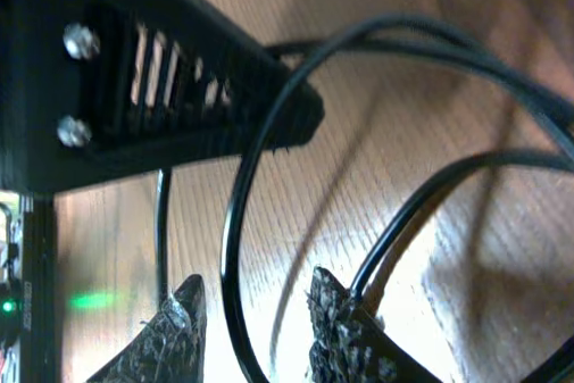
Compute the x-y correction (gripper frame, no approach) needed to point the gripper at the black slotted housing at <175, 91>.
left: 0.7in and up: 2.1in

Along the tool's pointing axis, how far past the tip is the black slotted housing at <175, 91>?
0.8in

